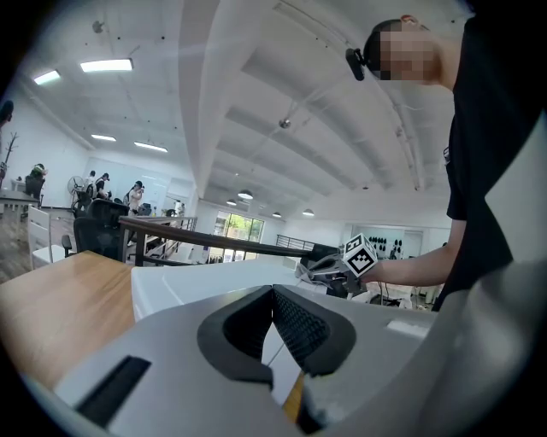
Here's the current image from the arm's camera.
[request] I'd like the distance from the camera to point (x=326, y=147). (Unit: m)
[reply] 3.241 metres
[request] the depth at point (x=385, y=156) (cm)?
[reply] 270.9 centimetres
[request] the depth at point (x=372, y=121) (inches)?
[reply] 75.1 inches
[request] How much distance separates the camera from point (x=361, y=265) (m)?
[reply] 0.268 metres
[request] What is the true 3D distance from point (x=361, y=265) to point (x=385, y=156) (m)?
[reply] 4.240 metres
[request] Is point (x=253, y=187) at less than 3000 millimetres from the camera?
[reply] no
